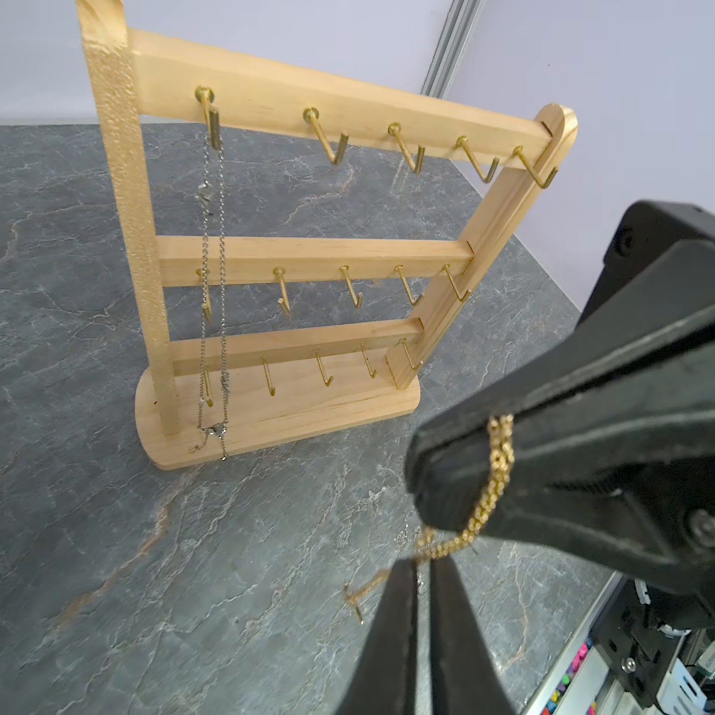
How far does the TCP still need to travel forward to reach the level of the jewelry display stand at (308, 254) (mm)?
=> About 176 mm
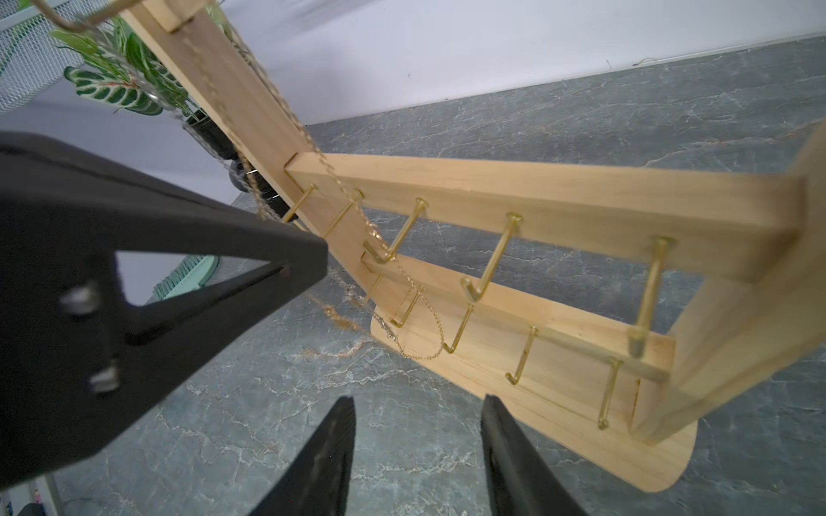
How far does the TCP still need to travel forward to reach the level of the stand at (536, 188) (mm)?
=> About 25 mm
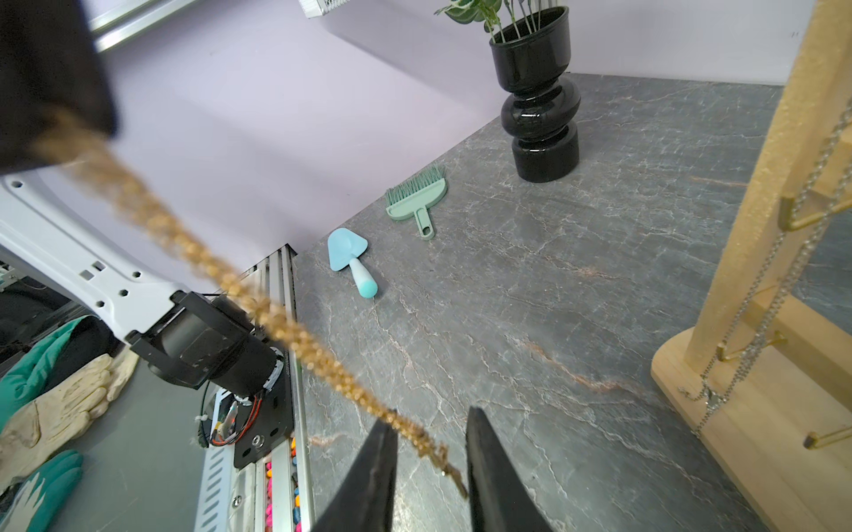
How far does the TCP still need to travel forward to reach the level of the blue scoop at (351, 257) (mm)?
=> About 379 mm
